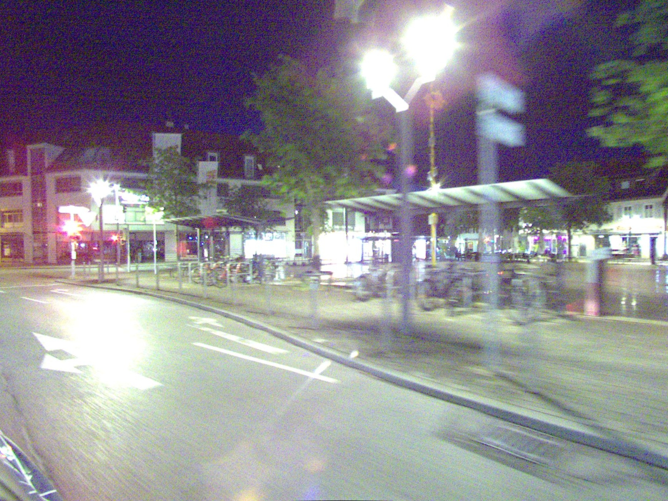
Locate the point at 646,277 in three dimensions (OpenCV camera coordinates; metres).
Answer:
(14.11, 1.17, 18.51)

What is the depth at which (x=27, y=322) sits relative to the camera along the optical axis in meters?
9.12

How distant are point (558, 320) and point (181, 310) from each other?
8533 millimetres

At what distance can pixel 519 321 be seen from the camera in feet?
23.8

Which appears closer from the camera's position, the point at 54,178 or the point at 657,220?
the point at 657,220

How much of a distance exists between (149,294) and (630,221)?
158 feet

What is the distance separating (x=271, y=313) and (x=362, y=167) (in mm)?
6987

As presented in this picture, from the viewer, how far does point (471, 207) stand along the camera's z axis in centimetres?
949

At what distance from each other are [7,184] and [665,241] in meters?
73.0

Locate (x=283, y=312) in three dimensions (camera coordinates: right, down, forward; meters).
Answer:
(-1.09, 1.31, 9.14)

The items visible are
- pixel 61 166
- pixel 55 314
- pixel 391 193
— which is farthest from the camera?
pixel 61 166

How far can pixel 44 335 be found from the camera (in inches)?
301

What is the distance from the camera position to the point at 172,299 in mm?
12717

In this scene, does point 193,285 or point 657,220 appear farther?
point 657,220

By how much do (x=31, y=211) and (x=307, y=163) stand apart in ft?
164

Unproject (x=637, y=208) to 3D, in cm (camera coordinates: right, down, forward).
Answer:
(3188, -431, 4293)

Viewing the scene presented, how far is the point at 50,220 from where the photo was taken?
1899 inches

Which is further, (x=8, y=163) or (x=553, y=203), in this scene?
(x=8, y=163)

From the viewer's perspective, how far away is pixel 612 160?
4980 cm

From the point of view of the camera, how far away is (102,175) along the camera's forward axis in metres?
46.5

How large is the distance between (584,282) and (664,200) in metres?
34.3

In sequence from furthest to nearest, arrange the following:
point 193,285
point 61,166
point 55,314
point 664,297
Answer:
point 61,166
point 193,285
point 664,297
point 55,314

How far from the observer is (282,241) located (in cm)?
5779
